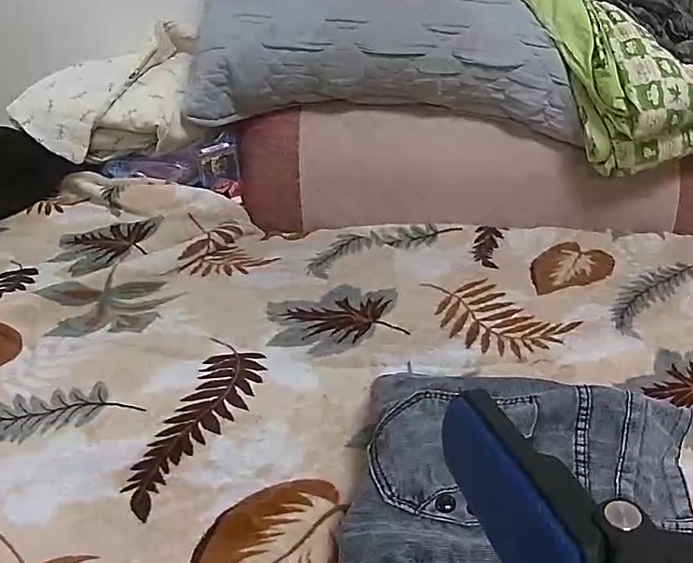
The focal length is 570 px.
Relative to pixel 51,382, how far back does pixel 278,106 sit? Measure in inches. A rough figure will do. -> 13 inches.
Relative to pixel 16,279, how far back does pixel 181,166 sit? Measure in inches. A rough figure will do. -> 7 inches.
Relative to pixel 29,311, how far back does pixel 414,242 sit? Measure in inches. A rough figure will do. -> 9 inches.
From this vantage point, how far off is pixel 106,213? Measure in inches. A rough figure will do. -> 31 inches.
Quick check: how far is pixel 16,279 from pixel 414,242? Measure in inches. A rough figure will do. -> 21 inches.
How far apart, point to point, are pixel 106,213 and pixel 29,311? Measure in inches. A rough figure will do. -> 11 inches.
